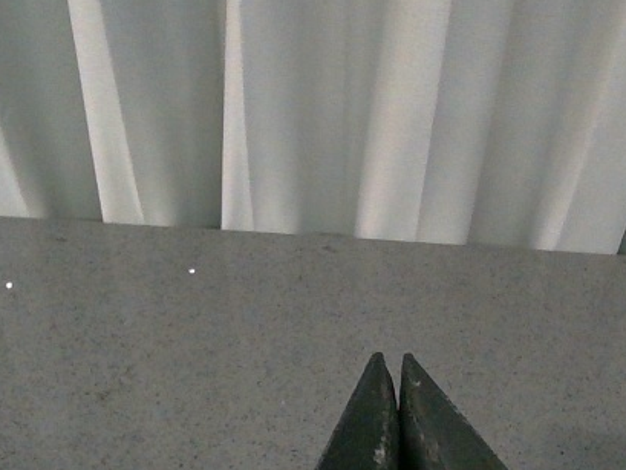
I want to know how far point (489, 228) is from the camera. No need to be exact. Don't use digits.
six hundred seventy-three millimetres
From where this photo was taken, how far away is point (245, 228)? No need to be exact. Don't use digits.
six hundred seventy-nine millimetres
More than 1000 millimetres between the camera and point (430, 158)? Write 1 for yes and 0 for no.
0
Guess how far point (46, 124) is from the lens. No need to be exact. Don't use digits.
six hundred fifty-seven millimetres
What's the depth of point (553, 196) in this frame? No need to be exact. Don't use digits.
six hundred twenty-eight millimetres
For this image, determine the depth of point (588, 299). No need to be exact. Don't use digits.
five hundred seventy-nine millimetres
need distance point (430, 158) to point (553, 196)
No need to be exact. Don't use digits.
one hundred thirty-eight millimetres
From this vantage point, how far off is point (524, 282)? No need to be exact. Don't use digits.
six hundred three millimetres
